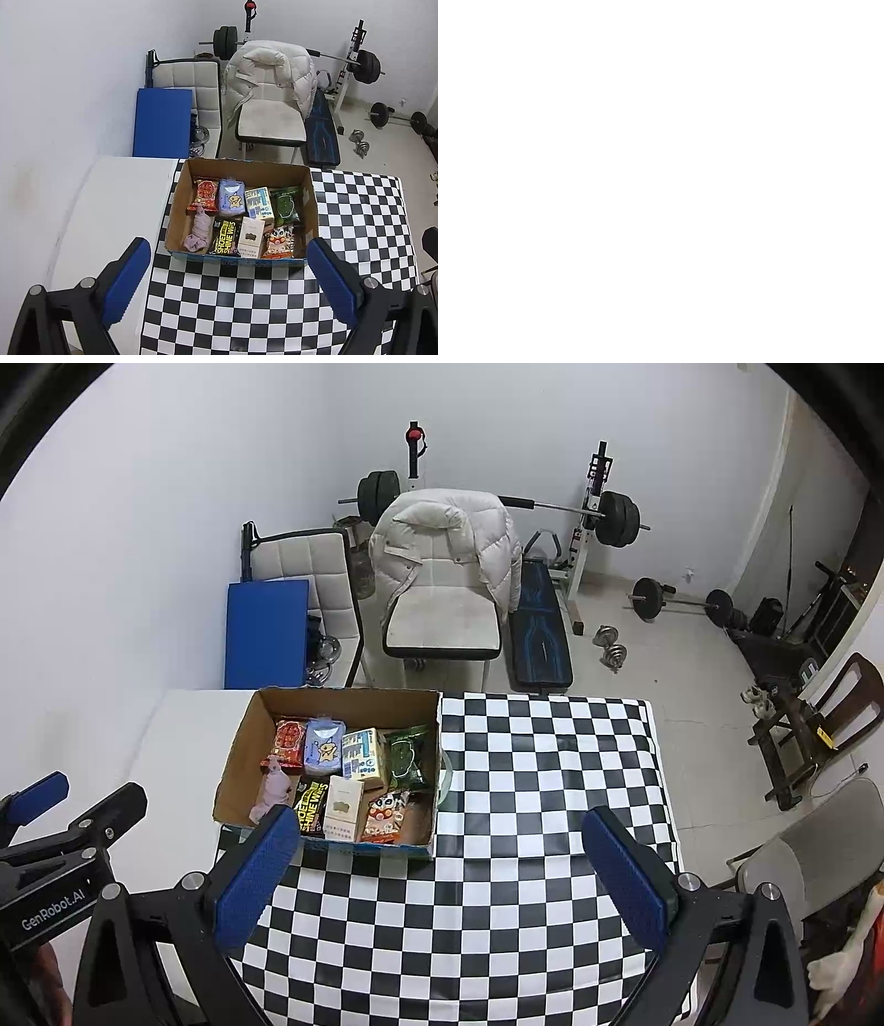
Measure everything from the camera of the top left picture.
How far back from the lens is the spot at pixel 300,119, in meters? The spot at pixel 300,119 sits about 1.239 m away.
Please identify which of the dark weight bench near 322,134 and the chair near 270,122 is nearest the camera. Going with the chair.
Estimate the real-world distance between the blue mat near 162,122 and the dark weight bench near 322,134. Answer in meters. Looks like 1.252 m.
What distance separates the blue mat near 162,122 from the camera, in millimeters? The blue mat near 162,122 sits about 1007 mm away.
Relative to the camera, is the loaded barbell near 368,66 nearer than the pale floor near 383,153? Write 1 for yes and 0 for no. 1
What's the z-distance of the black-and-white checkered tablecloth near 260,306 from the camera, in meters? The black-and-white checkered tablecloth near 260,306 sits about 0.421 m away.
